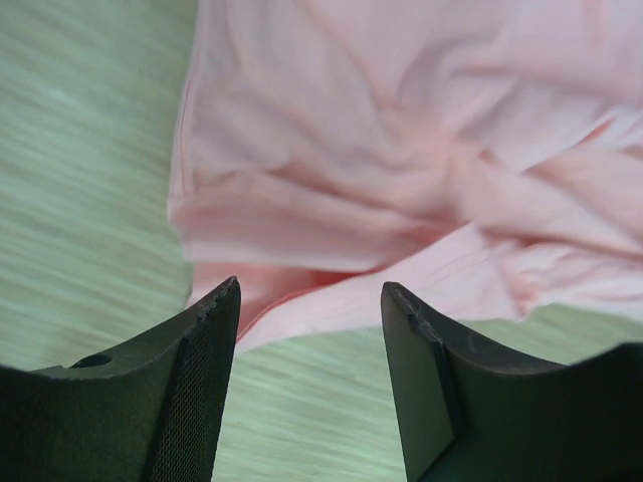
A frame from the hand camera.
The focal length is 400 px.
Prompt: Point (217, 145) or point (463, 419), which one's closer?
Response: point (463, 419)

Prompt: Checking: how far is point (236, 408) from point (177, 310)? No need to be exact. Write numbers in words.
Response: eight centimetres

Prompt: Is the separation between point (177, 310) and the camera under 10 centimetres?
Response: no

